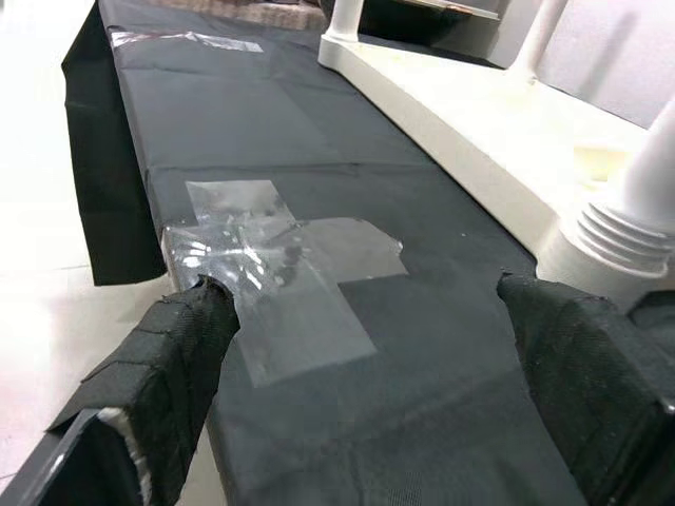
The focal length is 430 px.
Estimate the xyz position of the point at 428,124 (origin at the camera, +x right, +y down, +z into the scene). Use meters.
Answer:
(0.082, -0.118, 0.403)

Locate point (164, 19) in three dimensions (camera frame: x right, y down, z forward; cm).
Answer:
(-24.9, -32.6, 60.5)

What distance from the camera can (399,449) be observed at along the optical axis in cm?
14.6

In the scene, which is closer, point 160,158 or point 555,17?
point 160,158

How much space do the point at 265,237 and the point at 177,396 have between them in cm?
16.7

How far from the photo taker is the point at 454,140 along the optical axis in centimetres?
37.1

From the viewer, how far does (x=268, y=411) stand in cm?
14.9

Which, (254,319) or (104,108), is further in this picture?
(104,108)

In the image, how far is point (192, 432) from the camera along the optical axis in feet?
0.26

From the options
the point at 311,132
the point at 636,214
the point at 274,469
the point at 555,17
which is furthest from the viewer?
the point at 555,17

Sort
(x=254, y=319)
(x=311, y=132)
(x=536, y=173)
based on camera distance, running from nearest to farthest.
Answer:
(x=254, y=319) → (x=536, y=173) → (x=311, y=132)

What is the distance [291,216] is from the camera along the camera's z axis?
0.26 m

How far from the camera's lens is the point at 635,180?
213 mm

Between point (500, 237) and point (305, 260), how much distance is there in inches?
5.88

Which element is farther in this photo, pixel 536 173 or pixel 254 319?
pixel 536 173

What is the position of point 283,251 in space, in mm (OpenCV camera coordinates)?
(-30, 0, 228)

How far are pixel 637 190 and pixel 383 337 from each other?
0.15 meters

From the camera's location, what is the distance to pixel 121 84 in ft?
1.30

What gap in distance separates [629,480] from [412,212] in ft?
0.80

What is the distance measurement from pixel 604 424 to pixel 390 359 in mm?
116

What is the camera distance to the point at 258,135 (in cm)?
34.9

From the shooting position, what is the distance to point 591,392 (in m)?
0.07

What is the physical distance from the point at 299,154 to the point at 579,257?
207mm
